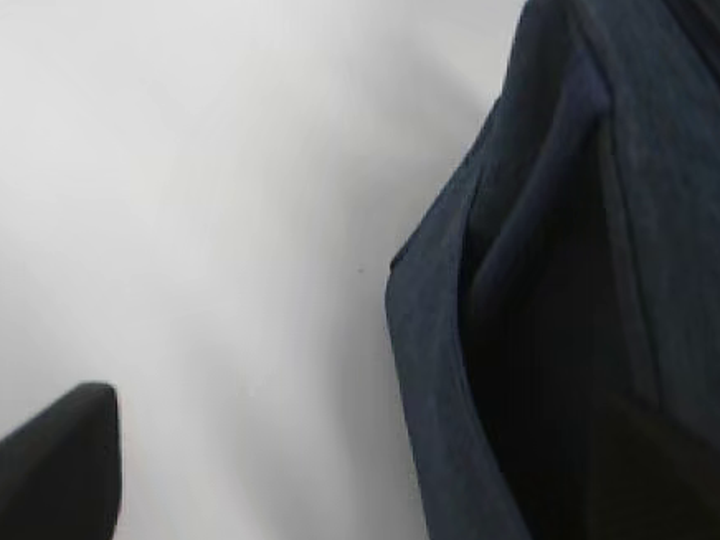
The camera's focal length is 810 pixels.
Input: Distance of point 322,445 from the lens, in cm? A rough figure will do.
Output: Roughly 32cm from the viewpoint.
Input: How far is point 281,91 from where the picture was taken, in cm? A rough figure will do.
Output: Looks like 40cm.
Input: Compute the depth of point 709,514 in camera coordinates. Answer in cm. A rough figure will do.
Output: About 9cm.
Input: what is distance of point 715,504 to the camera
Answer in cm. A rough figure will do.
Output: I'd say 9cm.
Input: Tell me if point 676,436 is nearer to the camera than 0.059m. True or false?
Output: false
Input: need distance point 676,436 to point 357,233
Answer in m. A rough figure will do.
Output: Close to 0.27m.
